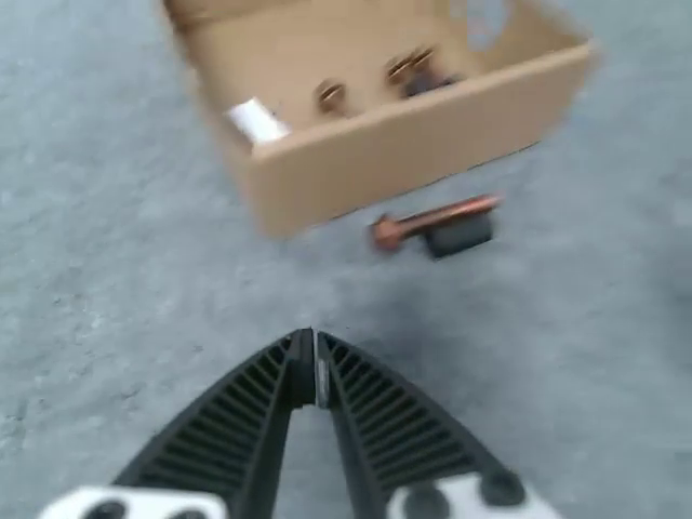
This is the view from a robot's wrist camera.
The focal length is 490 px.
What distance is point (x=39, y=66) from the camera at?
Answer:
30.7 centimetres or so.
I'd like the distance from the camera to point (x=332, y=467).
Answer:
It's roughly 20.2 centimetres from the lens.
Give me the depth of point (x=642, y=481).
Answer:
Roughly 20.6 centimetres.
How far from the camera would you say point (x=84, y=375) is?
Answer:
I'd estimate 21.4 centimetres.
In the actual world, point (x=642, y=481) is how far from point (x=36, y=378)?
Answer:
That's roughly 26.3 centimetres.
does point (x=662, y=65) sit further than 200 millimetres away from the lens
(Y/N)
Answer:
Y
